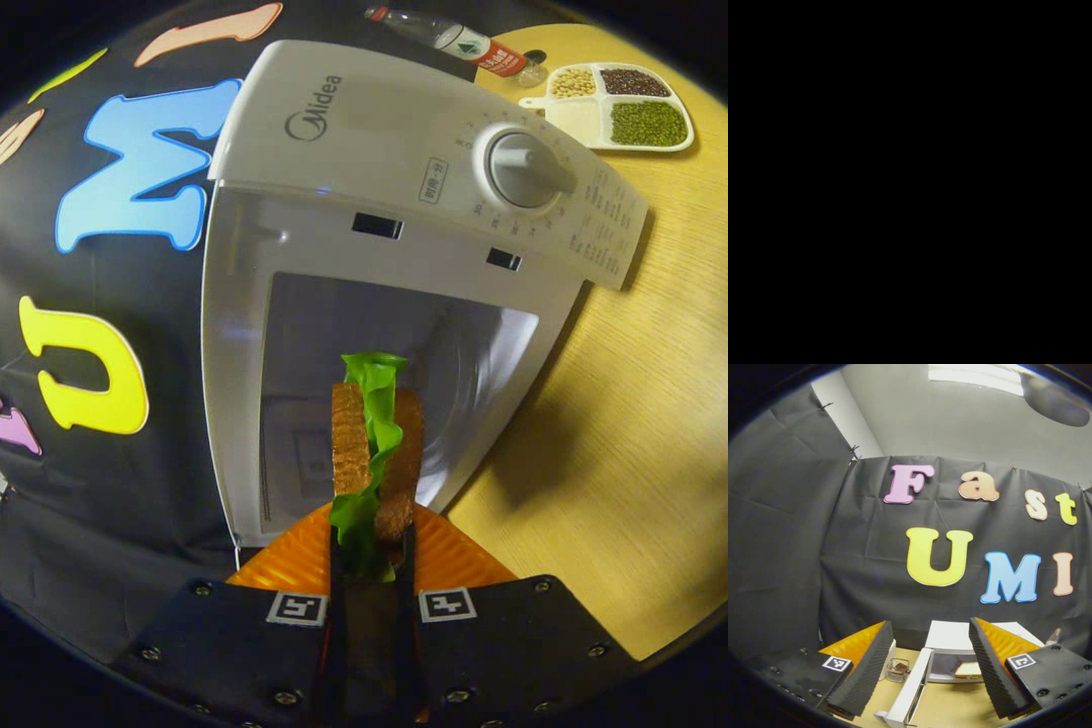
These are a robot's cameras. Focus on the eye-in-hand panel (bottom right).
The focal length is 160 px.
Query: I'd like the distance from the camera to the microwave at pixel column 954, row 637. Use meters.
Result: ~0.490 meters
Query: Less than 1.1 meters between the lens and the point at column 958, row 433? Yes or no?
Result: no
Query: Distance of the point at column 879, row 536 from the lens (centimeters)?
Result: ~86.8 centimeters
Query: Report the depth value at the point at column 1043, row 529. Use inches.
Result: ~29.1 inches
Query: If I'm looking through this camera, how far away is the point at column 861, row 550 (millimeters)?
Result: ~847 millimeters
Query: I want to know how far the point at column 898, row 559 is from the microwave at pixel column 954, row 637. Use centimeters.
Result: ~49.4 centimeters
